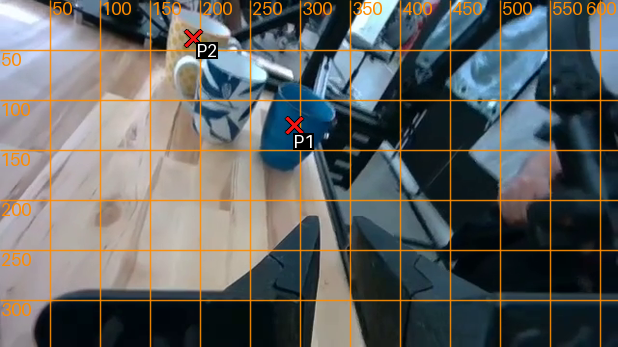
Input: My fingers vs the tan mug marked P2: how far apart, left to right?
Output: 18.1 centimetres left
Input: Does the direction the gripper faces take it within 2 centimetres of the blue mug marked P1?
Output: No
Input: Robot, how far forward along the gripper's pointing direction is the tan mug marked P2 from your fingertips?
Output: Approx. 39.0 centimetres
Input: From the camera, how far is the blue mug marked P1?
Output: Approx. 40.9 centimetres
